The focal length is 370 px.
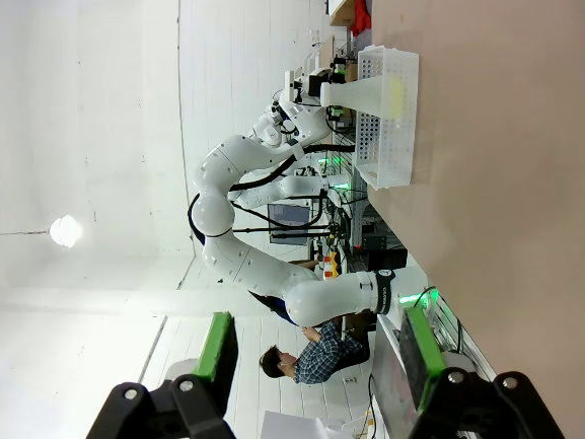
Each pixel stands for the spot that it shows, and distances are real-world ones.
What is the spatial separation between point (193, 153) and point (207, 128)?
0.348 meters

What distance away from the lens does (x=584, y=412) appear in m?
0.231

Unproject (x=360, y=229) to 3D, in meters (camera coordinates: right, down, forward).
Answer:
(0.382, 0.057, 2.038)

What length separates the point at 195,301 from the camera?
12.840 ft

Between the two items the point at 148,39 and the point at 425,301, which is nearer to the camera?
the point at 425,301

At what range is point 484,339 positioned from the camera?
1.449 feet

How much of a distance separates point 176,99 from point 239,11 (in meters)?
1.265

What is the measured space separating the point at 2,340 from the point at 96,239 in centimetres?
188.3

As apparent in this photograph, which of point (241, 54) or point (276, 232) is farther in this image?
point (241, 54)

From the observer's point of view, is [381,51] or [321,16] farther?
[321,16]

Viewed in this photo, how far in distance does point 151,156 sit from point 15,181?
1855 millimetres

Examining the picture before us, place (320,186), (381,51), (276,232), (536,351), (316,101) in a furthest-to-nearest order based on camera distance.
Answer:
(276,232) > (320,186) > (316,101) > (381,51) > (536,351)

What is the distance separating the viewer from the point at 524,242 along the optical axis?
14.22 inches

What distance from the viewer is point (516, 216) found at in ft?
1.239

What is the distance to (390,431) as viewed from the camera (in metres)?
1.063

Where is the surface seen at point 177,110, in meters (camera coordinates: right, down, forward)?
(-1.343, -1.279, 4.020)

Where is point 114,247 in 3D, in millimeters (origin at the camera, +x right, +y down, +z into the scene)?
(-2329, 362, 4388)

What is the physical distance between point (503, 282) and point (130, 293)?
162.35 inches

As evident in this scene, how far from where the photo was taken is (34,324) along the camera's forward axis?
3.026m

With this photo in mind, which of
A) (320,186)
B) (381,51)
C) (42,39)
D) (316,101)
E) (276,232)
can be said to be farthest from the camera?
(42,39)

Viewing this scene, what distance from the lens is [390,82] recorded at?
641mm

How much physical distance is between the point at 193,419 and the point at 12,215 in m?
4.991

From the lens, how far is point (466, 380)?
0.094 meters
